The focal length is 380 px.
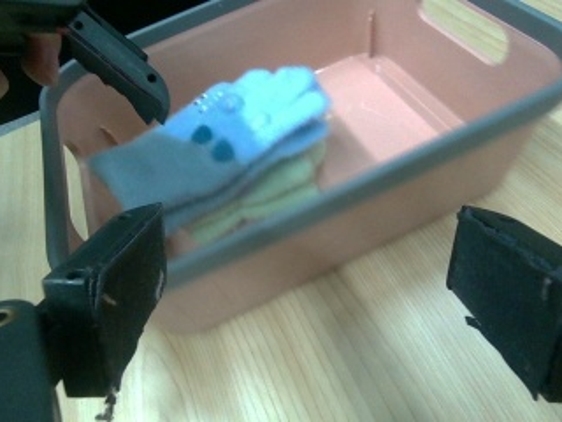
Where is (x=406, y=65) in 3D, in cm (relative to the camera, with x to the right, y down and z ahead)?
(10.1, -11.7, 31.1)

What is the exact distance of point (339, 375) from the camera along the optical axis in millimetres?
200

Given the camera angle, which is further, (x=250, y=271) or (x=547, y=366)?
(x=250, y=271)

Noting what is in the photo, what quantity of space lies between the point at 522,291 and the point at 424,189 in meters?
0.127

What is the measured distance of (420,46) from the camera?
0.938ft

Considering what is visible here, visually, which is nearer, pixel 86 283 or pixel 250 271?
pixel 86 283

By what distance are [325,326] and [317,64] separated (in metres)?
0.222

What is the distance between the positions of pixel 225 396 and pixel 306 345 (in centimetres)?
5.1

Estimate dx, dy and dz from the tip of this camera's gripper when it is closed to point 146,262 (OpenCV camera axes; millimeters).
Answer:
(-34, 5, -32)

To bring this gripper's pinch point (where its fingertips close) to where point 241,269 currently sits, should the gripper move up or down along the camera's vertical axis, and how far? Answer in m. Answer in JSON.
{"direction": "down", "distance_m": 0.021}

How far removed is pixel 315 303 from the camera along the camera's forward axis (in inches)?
8.81

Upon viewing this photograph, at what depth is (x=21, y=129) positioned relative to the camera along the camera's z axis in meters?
0.370

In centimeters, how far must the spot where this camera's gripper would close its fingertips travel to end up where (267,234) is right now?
4.5

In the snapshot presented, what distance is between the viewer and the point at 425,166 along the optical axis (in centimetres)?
16.6

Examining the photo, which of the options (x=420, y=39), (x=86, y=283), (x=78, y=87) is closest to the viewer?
(x=86, y=283)

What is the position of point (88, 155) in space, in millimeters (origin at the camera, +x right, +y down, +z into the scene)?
(-132, -38, 256)

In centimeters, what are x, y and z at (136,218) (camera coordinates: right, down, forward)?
(-3.2, 0.2, 8.3)

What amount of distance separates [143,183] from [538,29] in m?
0.222

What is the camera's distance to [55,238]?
0.555ft

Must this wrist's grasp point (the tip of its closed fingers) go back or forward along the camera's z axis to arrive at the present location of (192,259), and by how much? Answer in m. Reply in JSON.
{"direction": "forward", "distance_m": 0.038}

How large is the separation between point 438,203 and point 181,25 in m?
0.208

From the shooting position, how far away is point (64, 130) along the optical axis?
0.241m

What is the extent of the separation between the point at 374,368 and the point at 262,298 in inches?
2.76

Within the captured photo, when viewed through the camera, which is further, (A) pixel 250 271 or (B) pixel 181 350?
(B) pixel 181 350

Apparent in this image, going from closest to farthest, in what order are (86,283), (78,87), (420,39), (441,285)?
(86,283), (441,285), (78,87), (420,39)

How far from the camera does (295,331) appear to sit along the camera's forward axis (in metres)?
0.216

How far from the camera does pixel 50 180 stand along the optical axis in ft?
0.643
